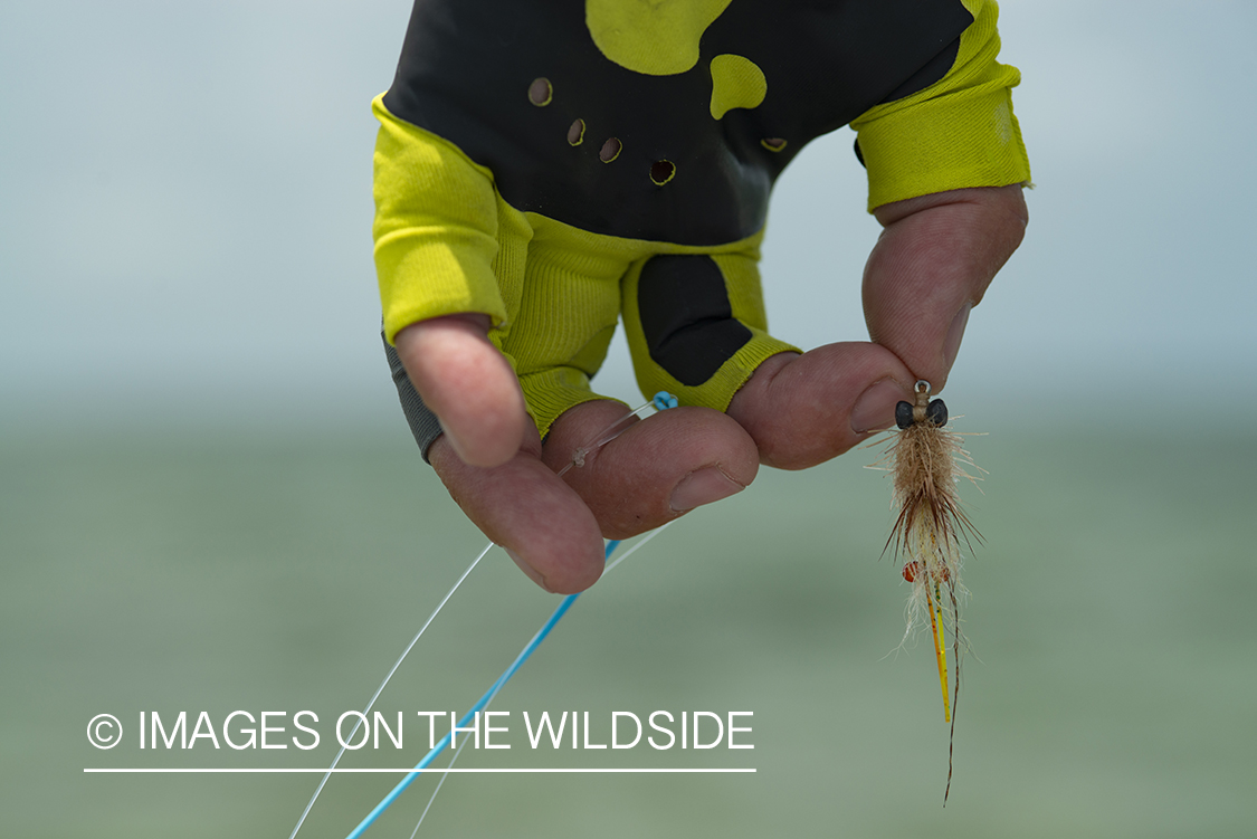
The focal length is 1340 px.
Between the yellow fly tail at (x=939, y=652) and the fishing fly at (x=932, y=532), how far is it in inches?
0.8
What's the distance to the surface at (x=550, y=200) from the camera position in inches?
8.8
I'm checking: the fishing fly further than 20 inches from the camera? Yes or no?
no
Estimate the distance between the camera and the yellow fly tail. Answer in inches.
9.2
